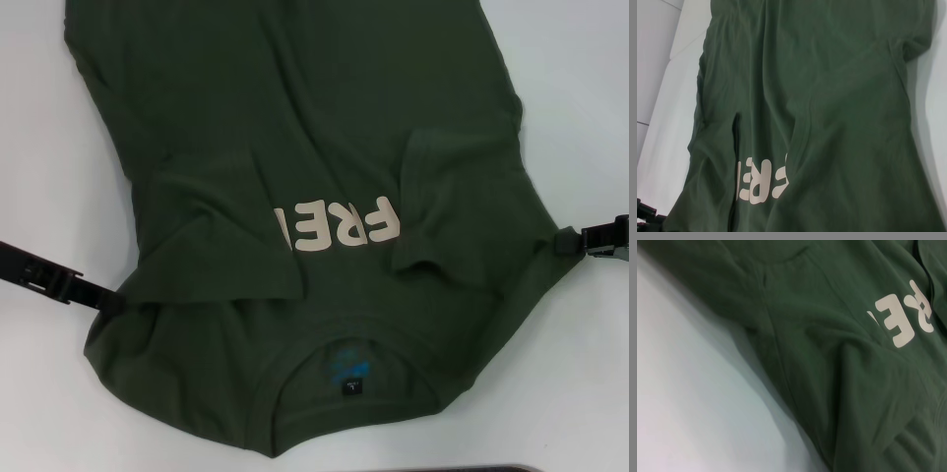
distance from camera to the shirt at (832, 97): 12 inches
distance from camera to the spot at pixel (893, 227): 8 inches
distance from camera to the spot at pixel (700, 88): 23 inches
